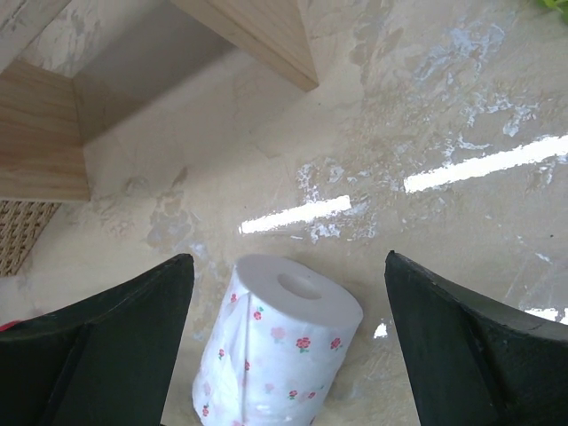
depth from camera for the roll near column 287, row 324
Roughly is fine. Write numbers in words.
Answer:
nine inches
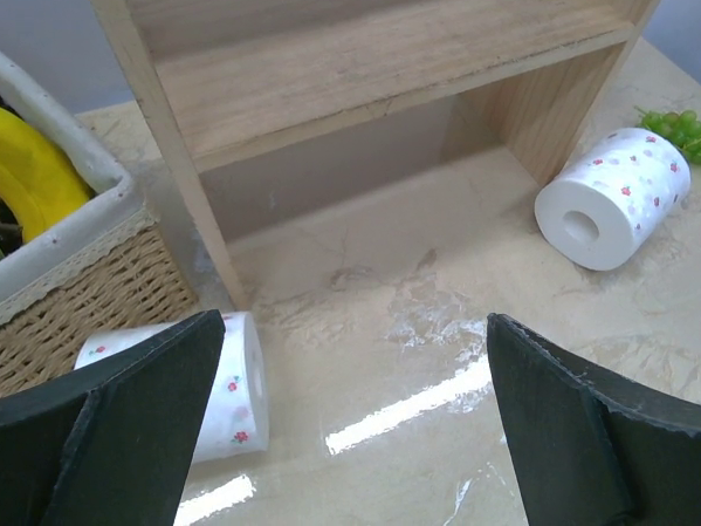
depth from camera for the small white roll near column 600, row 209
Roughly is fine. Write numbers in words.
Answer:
seventeen inches
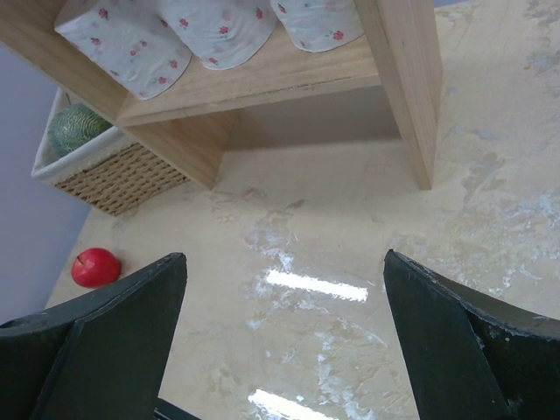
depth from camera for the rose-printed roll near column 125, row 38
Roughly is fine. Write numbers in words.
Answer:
fifteen inches
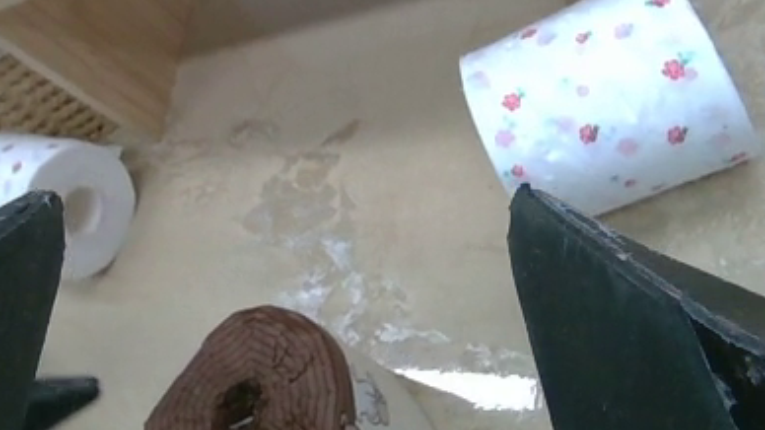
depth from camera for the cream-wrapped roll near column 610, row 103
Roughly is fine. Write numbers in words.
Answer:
fourteen inches
